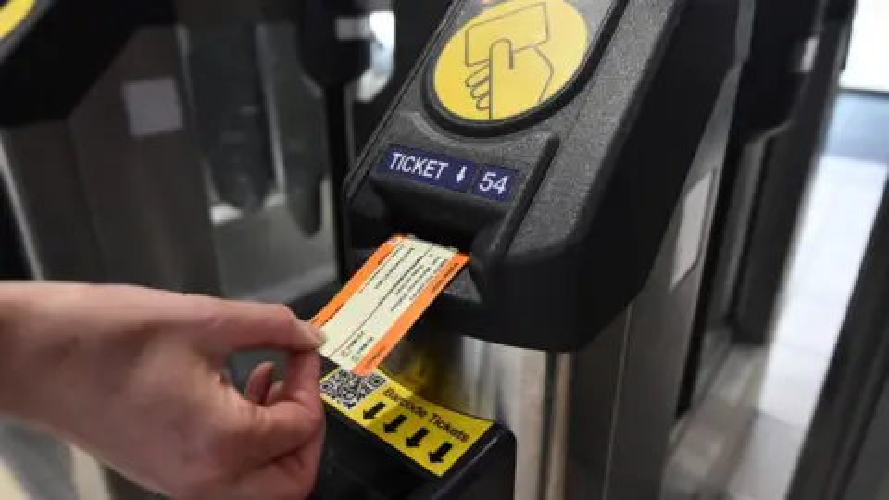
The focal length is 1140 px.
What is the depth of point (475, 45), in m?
0.497
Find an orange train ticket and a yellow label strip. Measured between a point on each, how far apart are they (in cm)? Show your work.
Orange train ticket: at (384, 300), depth ~ 46.2 cm
Yellow label strip: at (404, 419), depth ~ 49.6 cm
Gap in the image plane ~ 5.3 cm
Depth gap = 49.6 - 46.2 = 3.4 cm
Straight-line distance = sqrt(gap in the image plane**2 + depth gap**2) = sqrt(5.3**2 + 3.4**2) = 6.3 cm
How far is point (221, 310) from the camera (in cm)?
41.2
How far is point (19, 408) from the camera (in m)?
0.400
